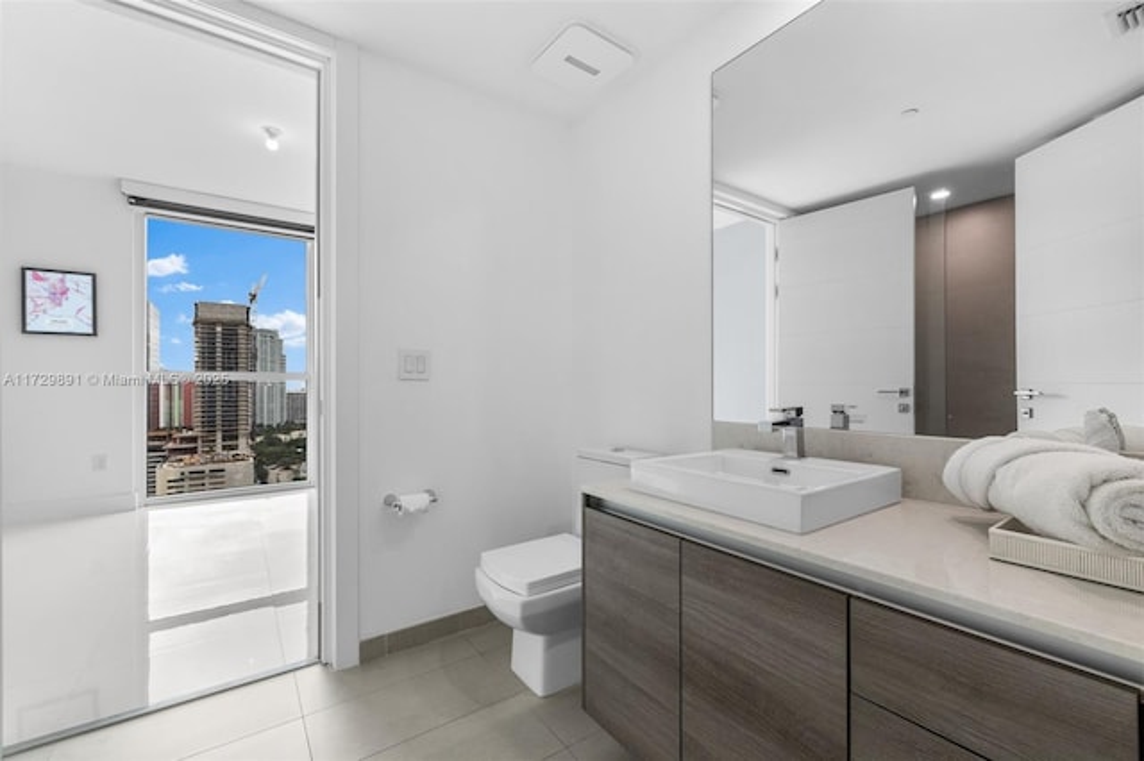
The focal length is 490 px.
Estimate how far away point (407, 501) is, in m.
1.979
